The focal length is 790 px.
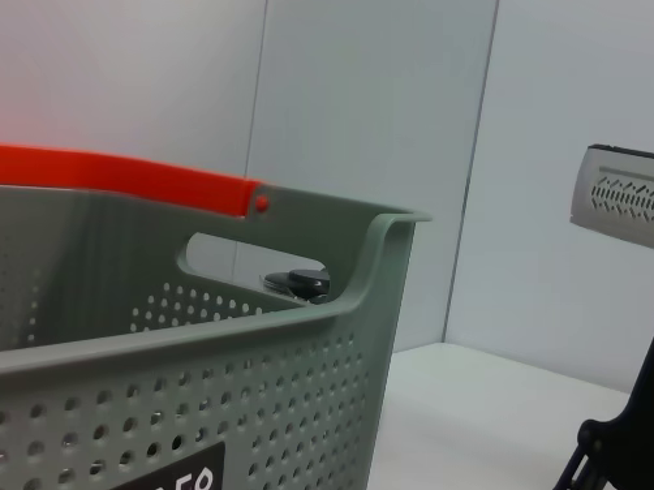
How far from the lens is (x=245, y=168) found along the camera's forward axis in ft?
2.076

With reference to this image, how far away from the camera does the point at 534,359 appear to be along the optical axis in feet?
2.998

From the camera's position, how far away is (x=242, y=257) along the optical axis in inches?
25.98

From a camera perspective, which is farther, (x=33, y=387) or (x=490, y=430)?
(x=490, y=430)

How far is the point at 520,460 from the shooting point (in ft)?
2.021

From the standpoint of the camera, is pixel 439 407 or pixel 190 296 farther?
pixel 439 407

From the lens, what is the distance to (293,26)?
2.124 feet

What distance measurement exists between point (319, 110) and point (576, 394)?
0.403m

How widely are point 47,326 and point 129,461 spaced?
0.909 ft

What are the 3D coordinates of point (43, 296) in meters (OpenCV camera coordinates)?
(-0.169, 0.031, 0.484)

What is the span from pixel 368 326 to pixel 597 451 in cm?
17.2

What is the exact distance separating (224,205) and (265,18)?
21.8 cm

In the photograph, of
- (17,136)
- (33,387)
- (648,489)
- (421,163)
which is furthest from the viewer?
(421,163)

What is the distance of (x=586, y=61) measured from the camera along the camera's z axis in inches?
34.28

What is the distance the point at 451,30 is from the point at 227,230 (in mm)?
482

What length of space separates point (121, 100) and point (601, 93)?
0.555m

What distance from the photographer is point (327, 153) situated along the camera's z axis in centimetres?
71.4

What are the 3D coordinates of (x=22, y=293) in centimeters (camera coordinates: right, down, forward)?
(-17.8, 2.8, 47.5)

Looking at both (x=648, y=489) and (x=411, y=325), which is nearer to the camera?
(x=648, y=489)

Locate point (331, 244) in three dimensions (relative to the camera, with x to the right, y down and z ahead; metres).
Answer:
(0.002, 0.000, 0.426)

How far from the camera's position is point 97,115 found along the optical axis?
515 millimetres

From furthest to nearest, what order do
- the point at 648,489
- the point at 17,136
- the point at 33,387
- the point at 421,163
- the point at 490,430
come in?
the point at 421,163 → the point at 490,430 → the point at 17,136 → the point at 648,489 → the point at 33,387

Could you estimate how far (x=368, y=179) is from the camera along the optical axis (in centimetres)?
77.4
